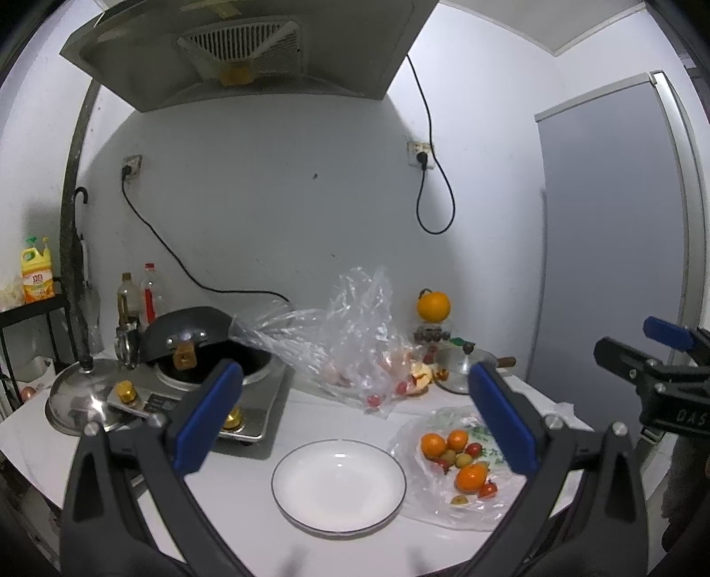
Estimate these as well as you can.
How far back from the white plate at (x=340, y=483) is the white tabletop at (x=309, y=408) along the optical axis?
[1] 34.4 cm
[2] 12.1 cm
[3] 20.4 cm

[3] 20.4 cm

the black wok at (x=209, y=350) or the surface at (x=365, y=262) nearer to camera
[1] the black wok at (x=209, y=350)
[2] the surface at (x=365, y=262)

[1] the black wok at (x=209, y=350)

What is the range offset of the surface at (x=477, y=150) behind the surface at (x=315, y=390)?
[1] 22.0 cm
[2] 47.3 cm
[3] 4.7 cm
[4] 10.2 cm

[1] 22.0 cm

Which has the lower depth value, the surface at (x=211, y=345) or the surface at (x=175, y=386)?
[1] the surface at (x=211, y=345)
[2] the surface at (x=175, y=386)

[2] the surface at (x=175, y=386)

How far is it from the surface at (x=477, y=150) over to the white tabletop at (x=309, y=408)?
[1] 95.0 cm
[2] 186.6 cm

[1] 95.0 cm

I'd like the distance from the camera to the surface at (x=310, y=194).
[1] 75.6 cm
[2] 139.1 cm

[1] 75.6 cm

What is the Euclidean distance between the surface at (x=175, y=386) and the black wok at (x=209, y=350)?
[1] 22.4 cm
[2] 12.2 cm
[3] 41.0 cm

[2] 12.2 cm

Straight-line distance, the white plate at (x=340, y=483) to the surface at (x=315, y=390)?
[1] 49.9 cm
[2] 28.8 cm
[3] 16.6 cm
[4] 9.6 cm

[2] 28.8 cm

